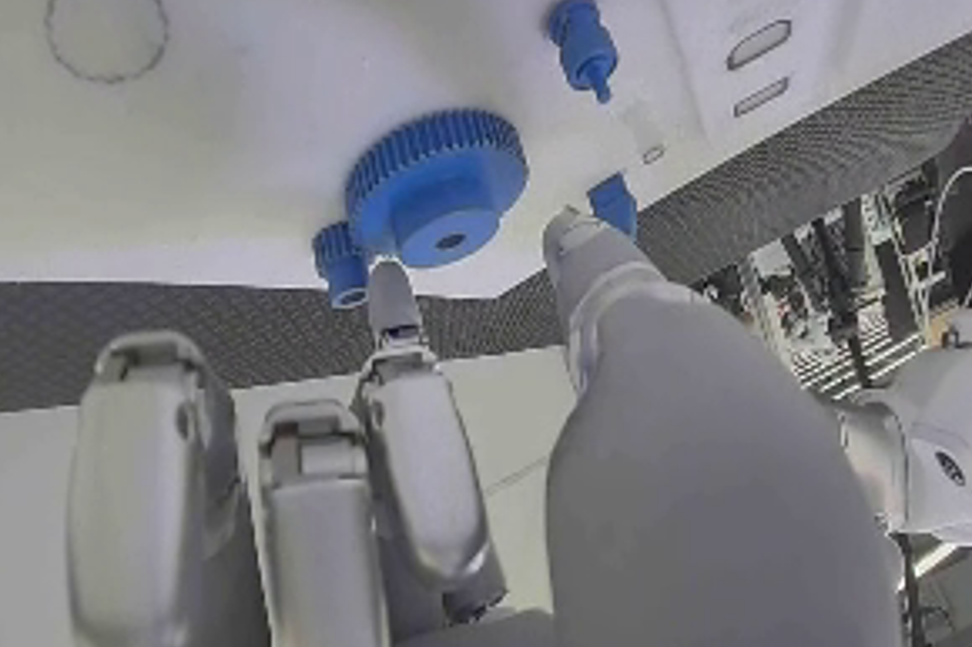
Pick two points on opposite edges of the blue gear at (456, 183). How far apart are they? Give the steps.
Actual size: about 5.6 cm
Opposite edges: (349, 219), (523, 161)
Size in the image = sqrt((523 - 349)^2 + (219 - 161)^2) = 183 px
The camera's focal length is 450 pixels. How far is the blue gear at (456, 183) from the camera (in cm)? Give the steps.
Distance = focal length * actual size / size in the image = 450 * 5.6 / 183 = 13.8 cm
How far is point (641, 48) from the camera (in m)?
0.122
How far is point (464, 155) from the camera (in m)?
0.126
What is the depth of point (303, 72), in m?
0.086
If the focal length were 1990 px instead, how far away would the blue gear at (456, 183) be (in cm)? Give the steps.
Distance = focal length * actual size / size in the image = 1990 * 5.6 / 183 = 60.9 cm
